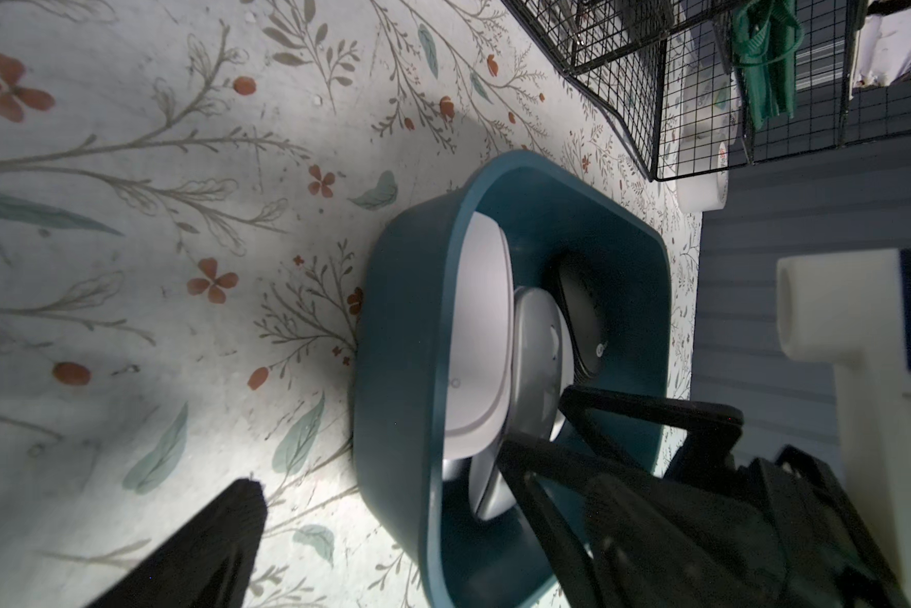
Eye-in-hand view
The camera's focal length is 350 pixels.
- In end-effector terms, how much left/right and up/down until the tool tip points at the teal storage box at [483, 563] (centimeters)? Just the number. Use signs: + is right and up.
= [2.8, -7.4]
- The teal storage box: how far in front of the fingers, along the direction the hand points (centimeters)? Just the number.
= 2.2
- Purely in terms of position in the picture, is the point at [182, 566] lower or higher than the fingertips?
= lower
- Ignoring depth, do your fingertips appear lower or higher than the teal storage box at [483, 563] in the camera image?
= higher
